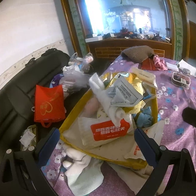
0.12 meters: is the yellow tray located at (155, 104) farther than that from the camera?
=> yes
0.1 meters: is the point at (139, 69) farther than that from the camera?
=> yes
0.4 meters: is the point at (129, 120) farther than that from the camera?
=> no
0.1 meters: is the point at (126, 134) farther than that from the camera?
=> yes
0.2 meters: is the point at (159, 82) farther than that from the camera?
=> yes
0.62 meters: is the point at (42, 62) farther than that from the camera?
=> yes
